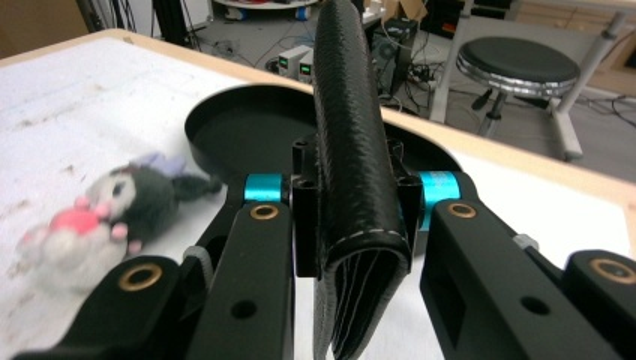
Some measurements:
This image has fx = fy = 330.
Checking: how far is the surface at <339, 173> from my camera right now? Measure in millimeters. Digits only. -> 84
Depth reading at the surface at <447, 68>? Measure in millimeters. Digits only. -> 1644
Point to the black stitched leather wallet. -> <353, 173>
